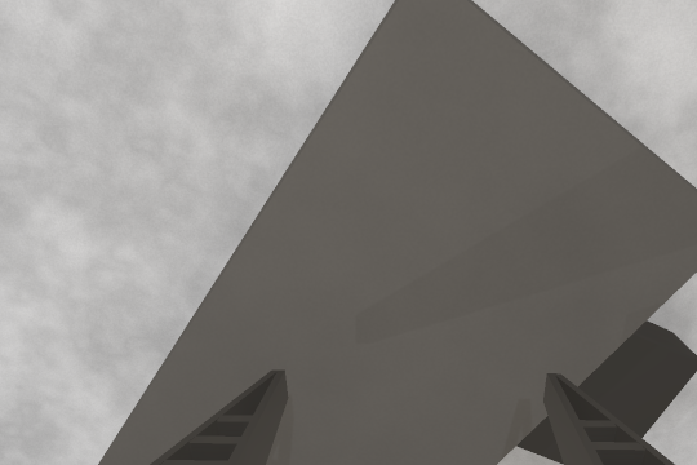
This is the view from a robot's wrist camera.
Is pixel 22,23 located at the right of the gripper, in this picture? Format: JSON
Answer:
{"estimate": false}
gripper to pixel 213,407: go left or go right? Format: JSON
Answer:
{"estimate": "left"}
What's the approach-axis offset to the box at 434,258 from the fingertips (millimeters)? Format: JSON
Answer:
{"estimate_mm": 13}
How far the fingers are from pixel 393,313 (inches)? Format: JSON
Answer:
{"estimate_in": 0.8}
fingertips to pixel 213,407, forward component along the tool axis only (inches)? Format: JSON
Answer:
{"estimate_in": 0.5}
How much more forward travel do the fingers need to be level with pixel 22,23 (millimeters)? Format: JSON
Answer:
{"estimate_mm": 77}
